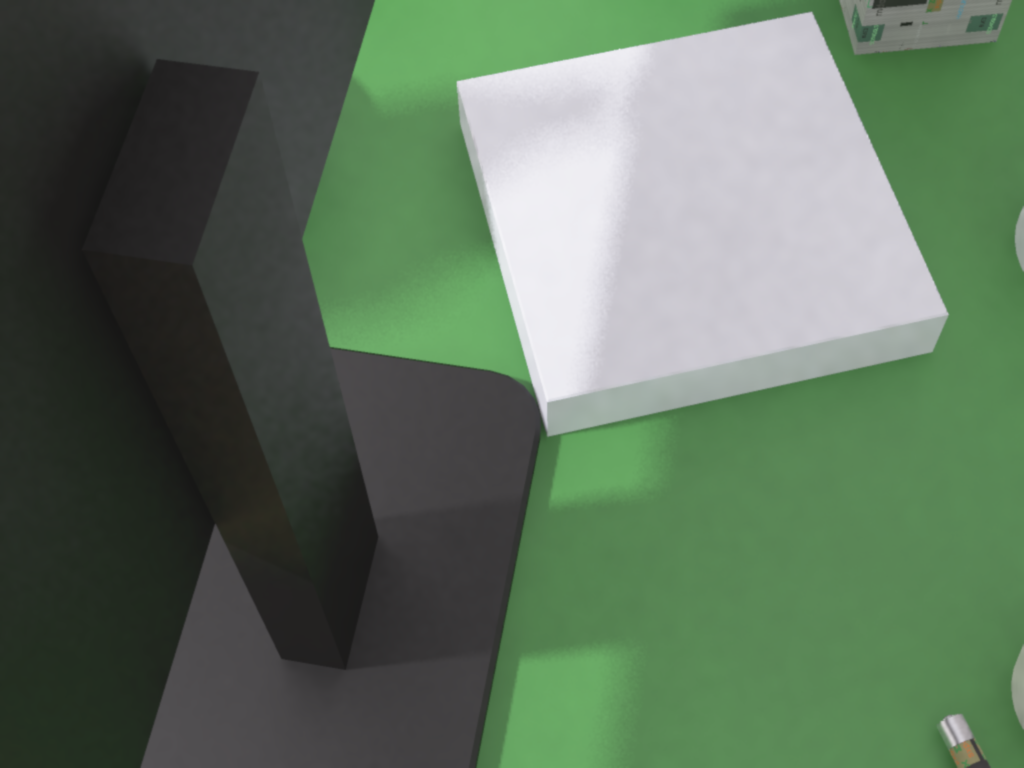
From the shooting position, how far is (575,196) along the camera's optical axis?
0.632m

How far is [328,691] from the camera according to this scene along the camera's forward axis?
54.9 cm

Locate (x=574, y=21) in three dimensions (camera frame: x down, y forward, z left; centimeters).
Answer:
(-17.7, 72.2, -3.1)

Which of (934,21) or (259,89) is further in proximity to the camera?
(934,21)

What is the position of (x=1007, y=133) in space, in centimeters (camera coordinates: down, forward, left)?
(-11.6, 68.2, -22.9)

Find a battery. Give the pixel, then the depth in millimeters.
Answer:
(961, 742), 534 millimeters

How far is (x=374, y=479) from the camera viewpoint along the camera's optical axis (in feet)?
1.941

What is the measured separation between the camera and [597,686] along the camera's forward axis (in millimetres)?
558

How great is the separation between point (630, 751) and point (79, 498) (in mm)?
271

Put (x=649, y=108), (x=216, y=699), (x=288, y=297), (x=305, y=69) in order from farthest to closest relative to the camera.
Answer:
1. (x=649, y=108)
2. (x=216, y=699)
3. (x=305, y=69)
4. (x=288, y=297)

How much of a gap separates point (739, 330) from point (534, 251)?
9.2cm

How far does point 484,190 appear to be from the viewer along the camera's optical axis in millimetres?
648

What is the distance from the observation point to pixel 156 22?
0.348 meters

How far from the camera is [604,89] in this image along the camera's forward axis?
66.1 cm

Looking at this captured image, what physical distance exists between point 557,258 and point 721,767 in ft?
0.705

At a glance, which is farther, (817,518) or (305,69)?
(817,518)

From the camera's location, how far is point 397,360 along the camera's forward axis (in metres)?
0.619

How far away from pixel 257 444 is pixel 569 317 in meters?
0.233
